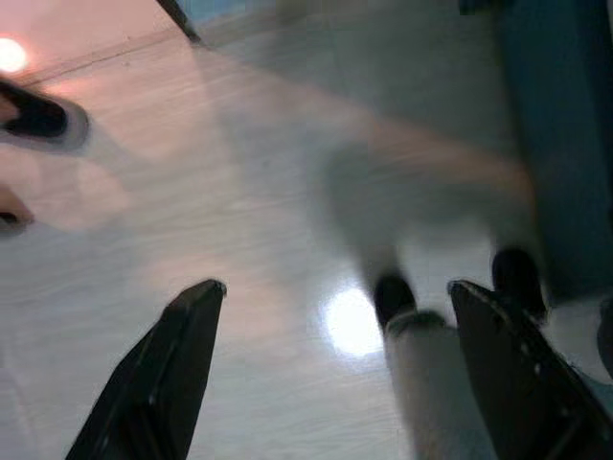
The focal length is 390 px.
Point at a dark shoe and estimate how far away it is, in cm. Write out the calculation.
Position in the image: (395, 297)
Opposite edges: (375, 306), (410, 288)
Size in pixels = √((410 - 375)² + (306 - 288)²) = 39 px
True size ≈ 6.5 cm
Distance = focal length × true size / size in pixels = 390 × 6.5 / 39 = 65.0 cm
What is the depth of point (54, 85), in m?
0.69
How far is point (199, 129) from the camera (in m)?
0.68
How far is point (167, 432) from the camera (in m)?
0.07
